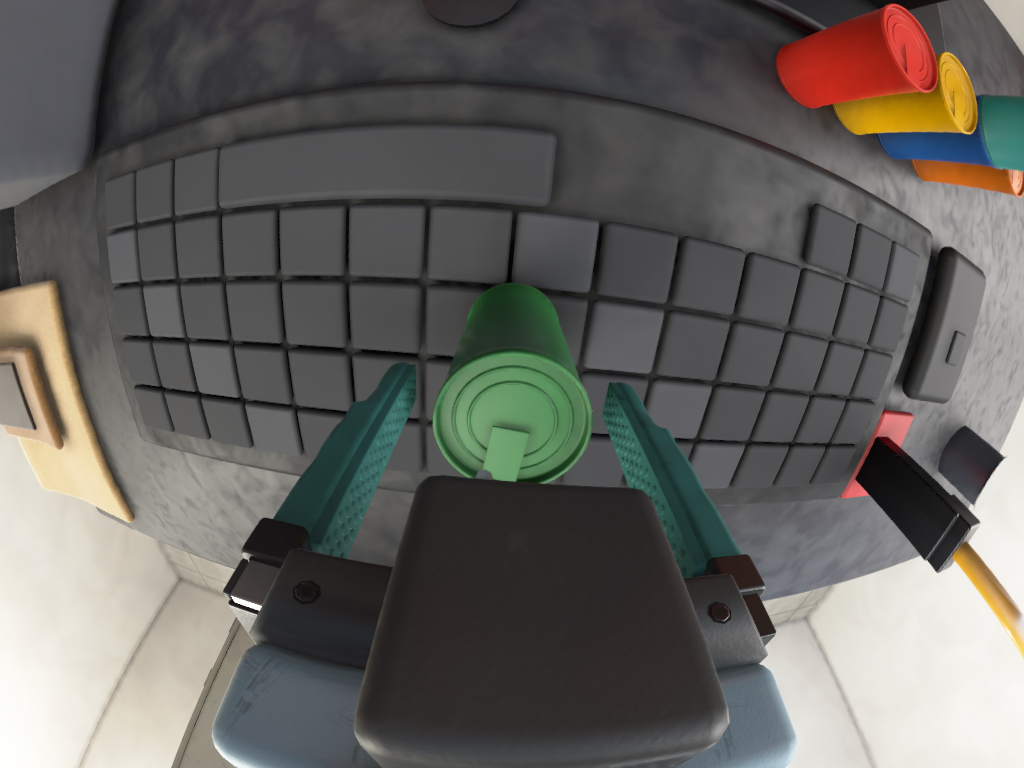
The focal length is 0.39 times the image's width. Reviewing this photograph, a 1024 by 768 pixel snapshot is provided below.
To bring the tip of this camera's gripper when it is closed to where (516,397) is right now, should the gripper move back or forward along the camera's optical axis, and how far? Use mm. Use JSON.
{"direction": "back", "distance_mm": 28}

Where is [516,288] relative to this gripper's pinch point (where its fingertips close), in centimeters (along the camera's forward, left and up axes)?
(5.6, -0.3, 5.8)

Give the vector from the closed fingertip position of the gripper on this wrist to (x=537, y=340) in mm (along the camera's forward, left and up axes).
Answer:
(-23, -9, 19)

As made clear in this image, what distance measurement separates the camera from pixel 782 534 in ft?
1.287

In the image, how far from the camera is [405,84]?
19.5cm

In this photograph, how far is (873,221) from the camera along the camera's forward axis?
0.216 meters

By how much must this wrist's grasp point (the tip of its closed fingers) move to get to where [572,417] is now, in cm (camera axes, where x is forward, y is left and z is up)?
(-2.6, -2.2, -0.9)

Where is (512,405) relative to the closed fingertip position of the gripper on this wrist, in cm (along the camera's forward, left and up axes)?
(-2.7, 0.0, -0.5)

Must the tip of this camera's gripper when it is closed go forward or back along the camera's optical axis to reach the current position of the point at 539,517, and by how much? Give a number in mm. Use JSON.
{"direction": "back", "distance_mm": 125}

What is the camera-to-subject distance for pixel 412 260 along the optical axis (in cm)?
23.6

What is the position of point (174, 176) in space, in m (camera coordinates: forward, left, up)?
(0.202, 0.263, 0.162)

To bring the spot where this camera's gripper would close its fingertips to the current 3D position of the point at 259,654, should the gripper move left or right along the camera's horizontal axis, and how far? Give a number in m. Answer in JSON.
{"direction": "left", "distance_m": 0.035}

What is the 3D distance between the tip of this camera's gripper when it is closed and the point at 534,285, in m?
0.100

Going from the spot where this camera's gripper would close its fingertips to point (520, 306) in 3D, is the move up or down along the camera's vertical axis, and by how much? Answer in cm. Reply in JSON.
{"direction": "up", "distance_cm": 3.9}

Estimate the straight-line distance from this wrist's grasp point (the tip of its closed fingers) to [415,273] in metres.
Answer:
0.118

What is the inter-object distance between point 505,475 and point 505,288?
117 millimetres

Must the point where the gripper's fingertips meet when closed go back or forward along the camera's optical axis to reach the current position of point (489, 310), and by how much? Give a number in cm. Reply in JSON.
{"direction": "forward", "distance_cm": 2.0}

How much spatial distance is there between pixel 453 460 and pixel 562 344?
65 millimetres

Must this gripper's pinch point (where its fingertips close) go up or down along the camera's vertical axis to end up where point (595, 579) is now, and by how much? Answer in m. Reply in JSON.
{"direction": "down", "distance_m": 0.017}

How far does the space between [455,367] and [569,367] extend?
4.1 centimetres
